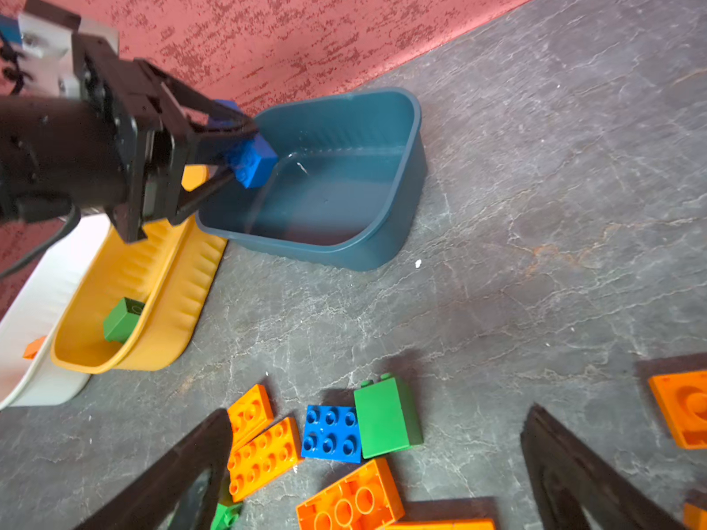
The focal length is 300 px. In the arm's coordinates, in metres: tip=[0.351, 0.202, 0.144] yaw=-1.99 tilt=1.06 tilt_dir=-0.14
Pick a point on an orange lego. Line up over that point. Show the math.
Orange lego: pixel (359, 503)
Where the gripper would land: (459, 433)
Offset right in the image ≈ -0.065 m
Offset up in the image ≈ -0.036 m
Image right, in the arm's axes = (cos(yaw), sin(yaw)) = (cos(-1.99), sin(-1.99)) = (-0.407, -0.913)
Image up, in the arm's axes = (-sin(yaw), cos(yaw)) = (0.913, -0.407)
Move = offset right × image right + offset up × image up = -0.065 × (-0.407, -0.913) + (-0.036) × (0.913, -0.407) = (-0.006, 0.074) m
Target = tip + move = (0.351, 0.202) + (-0.006, 0.074) = (0.345, 0.276) m
Distance to move = √((-0.006)² + 0.074²) = 0.074 m
Already lined up (within 0.02 m)? 0.074 ≥ 0.02, so no
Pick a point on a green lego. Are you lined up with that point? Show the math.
Green lego: pixel (388, 420)
Where the gripper would land: (459, 433)
Offset right in the image ≈ -0.038 m
Offset up in the image ≈ 0.007 m
Image right, in the arm's axes = (cos(yaw), sin(yaw)) = (cos(-1.99), sin(-1.99)) = (-0.407, -0.913)
Image up, in the arm's axes = (-sin(yaw), cos(yaw)) = (0.913, -0.407)
Move = offset right × image right + offset up × image up = -0.038 × (-0.407, -0.913) + 0.007 × (0.913, -0.407) = (0.022, 0.032) m
Target = tip + move = (0.351, 0.202) + (0.022, 0.032) = (0.373, 0.234) m
Distance to move = √(0.022² + 0.032²) = 0.039 m
Lined up (within 0.02 m)? 0.039 ≥ 0.02, so no
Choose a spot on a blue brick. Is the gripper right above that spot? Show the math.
Blue brick: pixel (332, 431)
Where the gripper would land: (459, 433)
Offset right in the image ≈ -0.088 m
Offset up in the image ≈ 0.003 m
Image right, in the arm's axes = (cos(yaw), sin(yaw)) = (cos(-1.99), sin(-1.99)) = (-0.407, -0.913)
Image up, in the arm's axes = (-sin(yaw), cos(yaw)) = (0.913, -0.407)
Move = offset right × image right + offset up × image up = -0.088 × (-0.407, -0.913) + 0.003 × (0.913, -0.407) = (0.039, 0.079) m
Target = tip + move = (0.351, 0.202) + (0.039, 0.079) = (0.390, 0.281) m
Distance to move = √(0.039² + 0.079²) = 0.088 m
Lined up (within 0.02 m)? 0.088 ≥ 0.02, so no
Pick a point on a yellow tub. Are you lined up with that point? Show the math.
Yellow tub: pixel (164, 285)
Where the gripper would land: (459, 433)
Offset right in the image ≈ -0.263 m
Offset up in the image ≈ 0.127 m
Image right, in the arm's axes = (cos(yaw), sin(yaw)) = (cos(-1.99), sin(-1.99)) = (-0.407, -0.913)
Image up, in the arm's axes = (-sin(yaw), cos(yaw)) = (0.913, -0.407)
Move = offset right × image right + offset up × image up = -0.263 × (-0.407, -0.913) + 0.127 × (0.913, -0.407) = (0.223, 0.188) m
Target = tip + move = (0.351, 0.202) + (0.223, 0.188) = (0.574, 0.390) m
Distance to move = √(0.223² + 0.188²) = 0.292 m
Lined up (within 0.02 m)? 0.292 ≥ 0.02, so no
